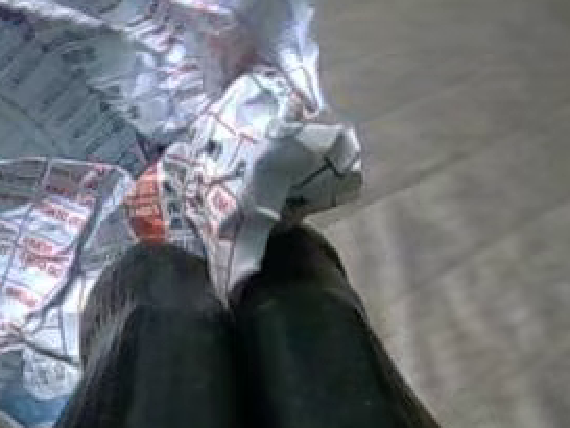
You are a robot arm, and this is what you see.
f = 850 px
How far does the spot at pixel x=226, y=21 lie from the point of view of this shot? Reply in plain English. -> The distance between the lens and the spot at pixel x=226, y=21 is 4.4 inches.
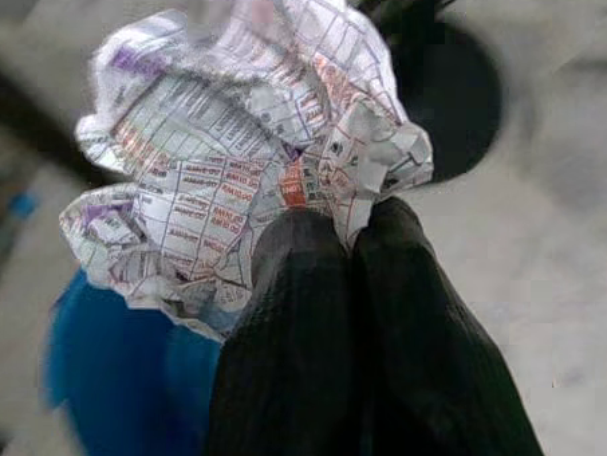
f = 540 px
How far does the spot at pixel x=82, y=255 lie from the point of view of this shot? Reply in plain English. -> The distance between the lens and the spot at pixel x=82, y=255 is 4.5 inches.
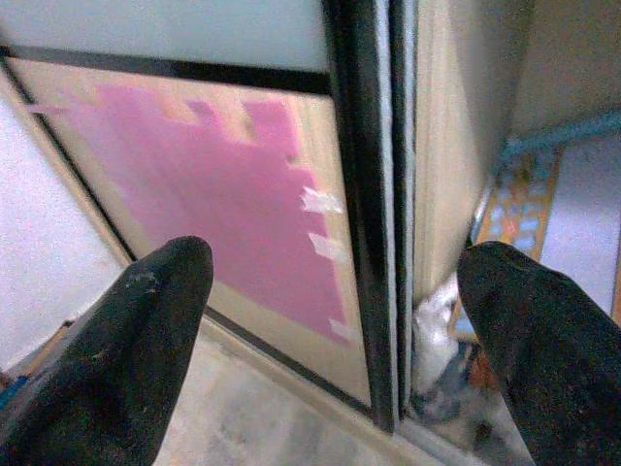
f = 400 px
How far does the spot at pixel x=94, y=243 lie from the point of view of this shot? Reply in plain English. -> The distance between the lens and the spot at pixel x=94, y=243 is 41.8 inches.
